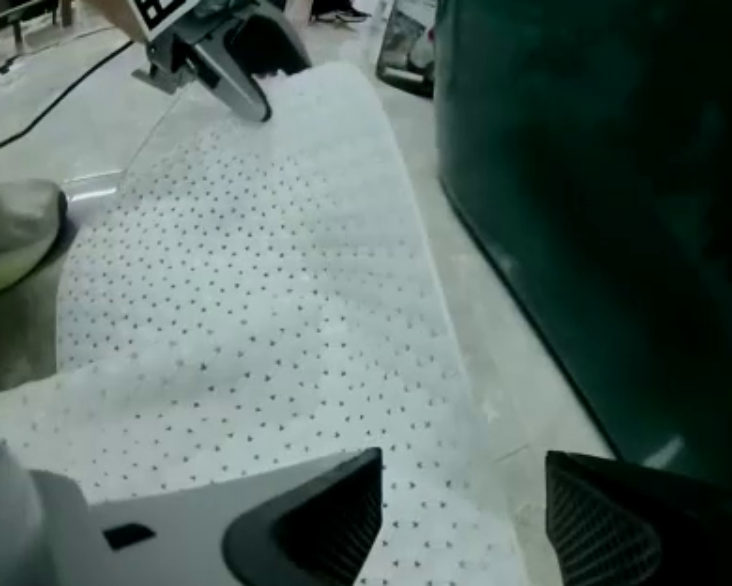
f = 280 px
[request] Guess how far the surface at (697, 416) is from the lens. In millimeters, please.
[reply] 115 mm
[request] Kindly provide the distance between the surface at (573, 419) and the surface at (697, 416). In millimeters, please.
[reply] 131 mm
[request] How far does the camera sit from the surface at (573, 419) (millimeters)?
[reply] 231 mm
[request] What distance separates the surface at (609, 382) from the surface at (483, 391) (millimeters)?
[reply] 135 mm
[request] Which one is less deep in the scene, the surface at (445, 145) or the surface at (483, 391)?
[reply] the surface at (483, 391)
[request] distance from the surface at (445, 145) to the surface at (498, 136) (millimeters)?
[reply] 126 mm
[request] I want to know how far the surface at (498, 136) is from the camera. In millimeters, please.
[reply] 276 mm
[request] How far into the scene is the surface at (710, 369), counting from the camera (millimeters)?
[reply] 104 mm
